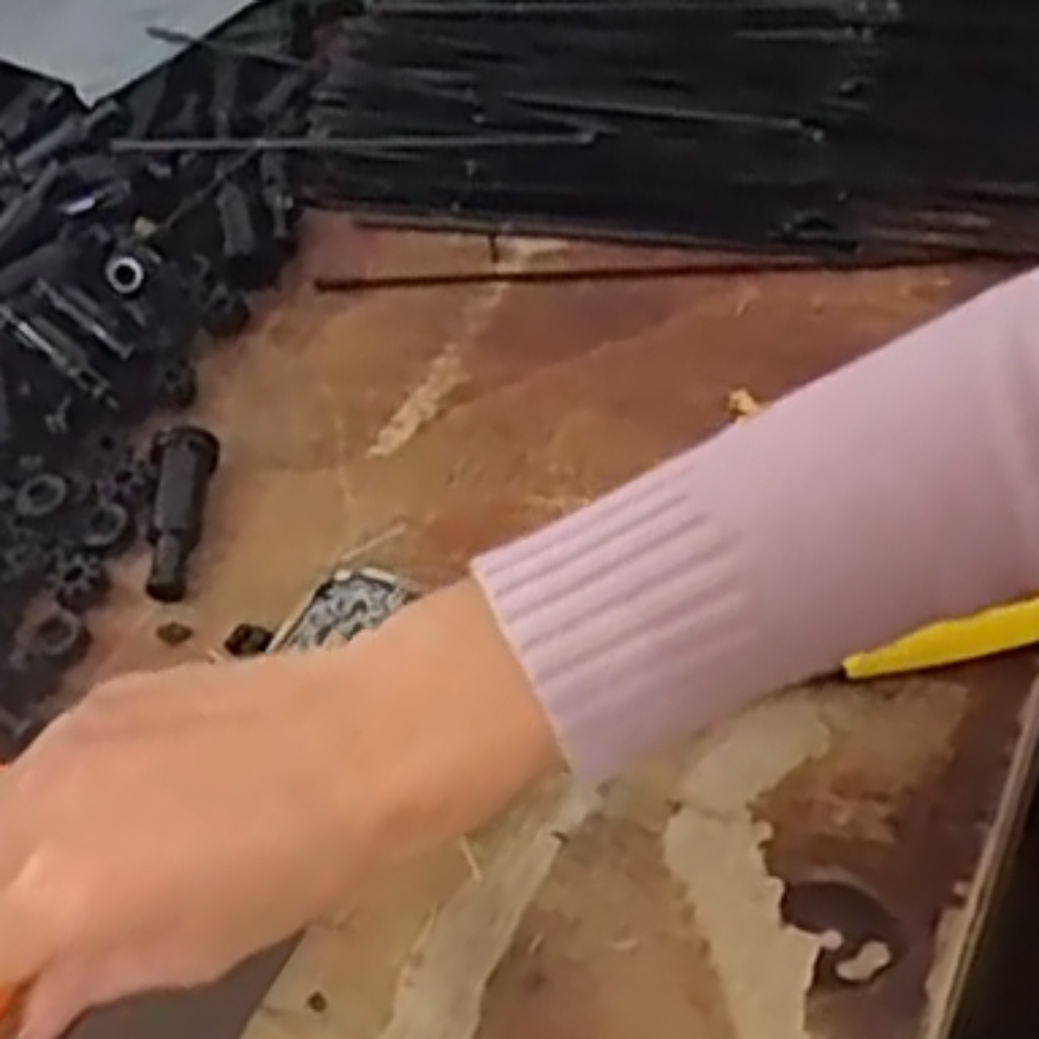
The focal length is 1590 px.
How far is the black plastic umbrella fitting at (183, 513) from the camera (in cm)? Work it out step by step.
Opposite edges: (186, 424), (178, 600)
Actual span ≈ 6.3 cm
Apparent span = √((186 - 178)² + (600 - 424)²) = 176 px
Depth = focal length × actual span / apparent span = 1590 × 6.3 / 176 = 56.9 cm
